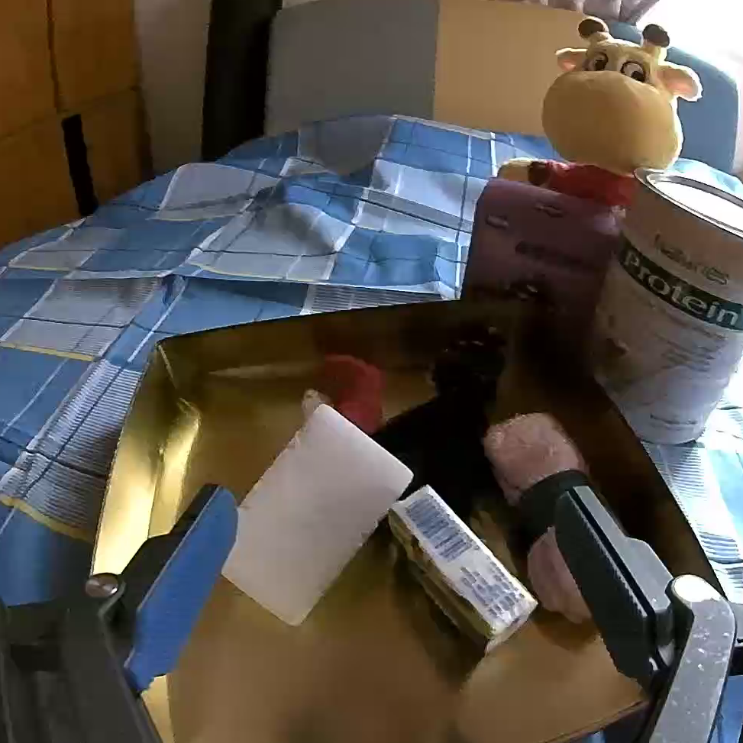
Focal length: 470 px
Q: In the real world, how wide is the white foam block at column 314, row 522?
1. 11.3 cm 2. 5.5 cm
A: 2. 5.5 cm
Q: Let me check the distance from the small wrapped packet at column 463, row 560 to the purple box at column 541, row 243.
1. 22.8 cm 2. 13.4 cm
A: 1. 22.8 cm
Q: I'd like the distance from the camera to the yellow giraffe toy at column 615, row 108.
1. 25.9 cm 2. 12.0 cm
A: 1. 25.9 cm
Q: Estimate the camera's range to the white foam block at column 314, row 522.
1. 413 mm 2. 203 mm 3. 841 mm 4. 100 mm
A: 2. 203 mm
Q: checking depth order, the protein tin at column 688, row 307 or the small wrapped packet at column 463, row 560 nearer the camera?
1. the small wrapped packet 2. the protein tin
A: 1. the small wrapped packet
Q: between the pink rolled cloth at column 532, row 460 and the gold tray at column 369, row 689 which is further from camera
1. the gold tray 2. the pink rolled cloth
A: 2. the pink rolled cloth
